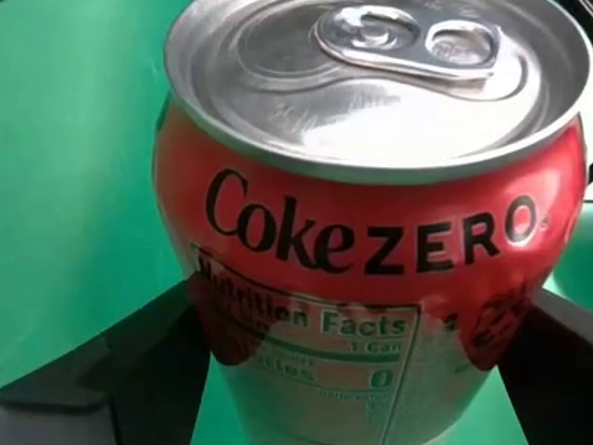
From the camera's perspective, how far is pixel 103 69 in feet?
0.889

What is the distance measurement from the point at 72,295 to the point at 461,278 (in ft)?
0.580

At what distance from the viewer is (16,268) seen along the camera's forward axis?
0.634ft

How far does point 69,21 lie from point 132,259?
167 millimetres

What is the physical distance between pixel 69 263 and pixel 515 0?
18.9cm

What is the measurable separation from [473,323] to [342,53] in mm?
41

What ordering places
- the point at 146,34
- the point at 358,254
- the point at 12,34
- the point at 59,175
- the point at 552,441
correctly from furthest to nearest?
the point at 146,34 → the point at 12,34 → the point at 59,175 → the point at 552,441 → the point at 358,254

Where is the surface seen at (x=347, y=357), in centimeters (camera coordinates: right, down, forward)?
(0.7, 1.8, 6.5)

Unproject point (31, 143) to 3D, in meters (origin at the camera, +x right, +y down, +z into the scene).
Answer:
(-0.125, -0.037, 0.228)

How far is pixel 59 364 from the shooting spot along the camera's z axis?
2.61 inches

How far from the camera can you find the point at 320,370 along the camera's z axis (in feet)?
0.223

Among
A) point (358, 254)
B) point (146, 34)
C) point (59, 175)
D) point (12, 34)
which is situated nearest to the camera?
point (358, 254)

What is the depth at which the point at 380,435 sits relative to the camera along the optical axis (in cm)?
8.3

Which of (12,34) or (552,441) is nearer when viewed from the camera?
(552,441)

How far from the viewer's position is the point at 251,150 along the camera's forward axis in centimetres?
5.4

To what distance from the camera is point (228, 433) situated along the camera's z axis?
18.1 centimetres

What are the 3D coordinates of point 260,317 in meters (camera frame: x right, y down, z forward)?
(-0.005, 0.013, 0.065)

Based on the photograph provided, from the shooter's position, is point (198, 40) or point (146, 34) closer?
point (198, 40)

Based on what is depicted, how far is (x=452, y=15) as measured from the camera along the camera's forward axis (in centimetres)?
7.2

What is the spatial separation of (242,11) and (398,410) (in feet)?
0.220

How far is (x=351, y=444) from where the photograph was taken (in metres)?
0.085

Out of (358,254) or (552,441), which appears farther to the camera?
(552,441)
